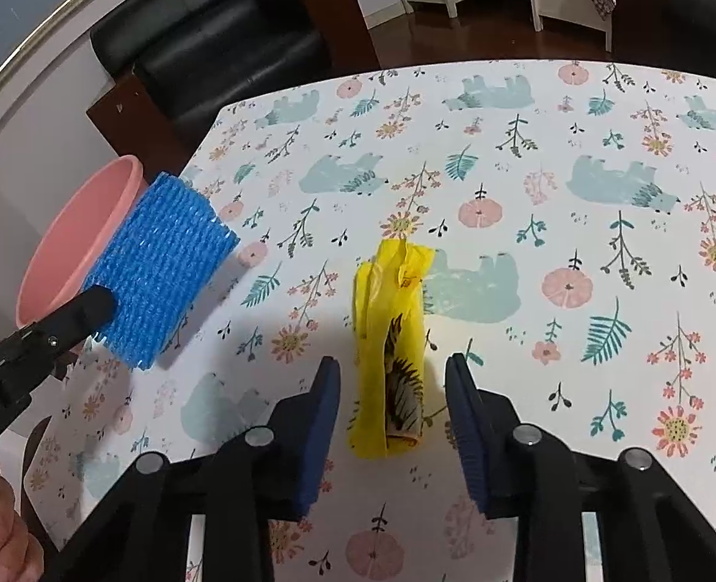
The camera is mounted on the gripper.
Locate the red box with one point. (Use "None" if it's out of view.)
None
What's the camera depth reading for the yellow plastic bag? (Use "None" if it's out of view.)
13.4 centimeters
